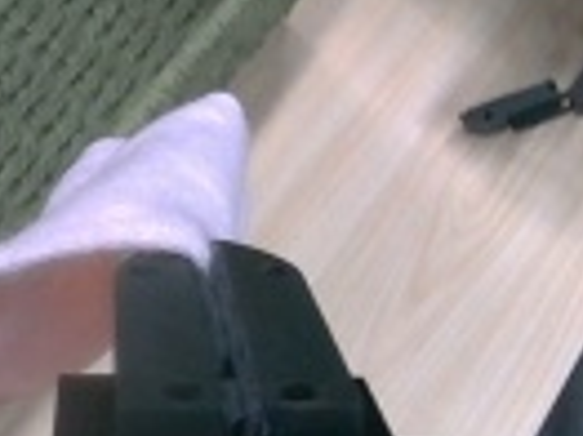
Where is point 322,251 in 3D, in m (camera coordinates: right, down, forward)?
(0.011, 0.014, 0.394)

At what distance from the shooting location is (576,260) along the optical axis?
444 mm

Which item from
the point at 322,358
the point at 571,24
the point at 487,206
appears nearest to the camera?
the point at 322,358

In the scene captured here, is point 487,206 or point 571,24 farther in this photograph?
point 571,24

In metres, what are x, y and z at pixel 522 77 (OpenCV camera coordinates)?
(0.102, -0.063, 0.469)

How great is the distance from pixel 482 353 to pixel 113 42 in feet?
0.64

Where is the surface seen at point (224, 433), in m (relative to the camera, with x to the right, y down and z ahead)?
(-0.006, 0.018, 0.079)

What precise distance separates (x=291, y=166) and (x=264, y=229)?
31 millimetres

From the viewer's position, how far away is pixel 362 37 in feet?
1.44

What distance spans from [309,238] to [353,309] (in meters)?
0.03

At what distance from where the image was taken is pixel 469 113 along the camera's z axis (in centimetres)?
42.7

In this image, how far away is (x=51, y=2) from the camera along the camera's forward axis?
1.240 ft

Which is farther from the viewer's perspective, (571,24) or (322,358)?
(571,24)

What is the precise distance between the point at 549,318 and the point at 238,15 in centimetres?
21.9

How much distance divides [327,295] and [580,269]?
4.81 inches

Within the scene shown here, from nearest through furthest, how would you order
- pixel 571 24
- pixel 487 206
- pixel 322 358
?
pixel 322 358, pixel 487 206, pixel 571 24

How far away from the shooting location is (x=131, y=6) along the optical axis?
39.2cm

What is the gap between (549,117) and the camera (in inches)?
16.94

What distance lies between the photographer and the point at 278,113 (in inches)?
16.06

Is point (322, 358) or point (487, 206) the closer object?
point (322, 358)

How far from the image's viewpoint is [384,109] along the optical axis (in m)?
0.43

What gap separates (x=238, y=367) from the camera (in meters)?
0.09

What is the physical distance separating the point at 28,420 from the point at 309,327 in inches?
9.88
